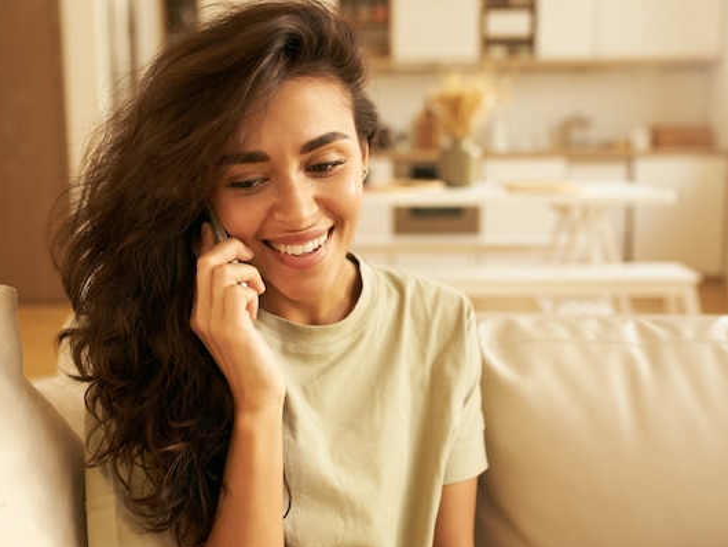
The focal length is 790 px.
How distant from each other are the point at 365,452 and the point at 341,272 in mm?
253

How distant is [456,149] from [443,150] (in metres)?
0.08

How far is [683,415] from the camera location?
3.61ft

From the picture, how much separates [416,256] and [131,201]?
513cm

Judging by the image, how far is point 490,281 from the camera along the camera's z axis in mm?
3449

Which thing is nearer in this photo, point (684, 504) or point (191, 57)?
point (191, 57)

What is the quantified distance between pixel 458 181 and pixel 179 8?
360 centimetres

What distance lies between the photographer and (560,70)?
21.7 ft

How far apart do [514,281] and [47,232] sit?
261 cm

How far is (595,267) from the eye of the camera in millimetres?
3675

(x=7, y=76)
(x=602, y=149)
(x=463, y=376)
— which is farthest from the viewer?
(x=602, y=149)

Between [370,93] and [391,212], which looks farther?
[391,212]

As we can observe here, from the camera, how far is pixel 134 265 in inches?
37.7

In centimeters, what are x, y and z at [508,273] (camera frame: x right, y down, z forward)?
(64, 0, 353)

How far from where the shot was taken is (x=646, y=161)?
6004 mm

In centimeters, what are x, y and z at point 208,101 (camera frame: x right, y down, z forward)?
(-18, -20, 90)

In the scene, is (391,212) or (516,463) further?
(391,212)

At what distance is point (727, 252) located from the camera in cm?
606

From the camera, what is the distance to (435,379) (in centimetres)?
108

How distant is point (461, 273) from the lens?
3.63 metres

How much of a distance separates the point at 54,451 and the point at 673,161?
586cm

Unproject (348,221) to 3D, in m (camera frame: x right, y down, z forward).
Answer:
(-0.02, -0.07, 1.01)

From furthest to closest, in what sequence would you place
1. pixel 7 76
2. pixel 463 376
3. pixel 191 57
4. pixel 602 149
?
pixel 602 149 > pixel 7 76 > pixel 463 376 > pixel 191 57
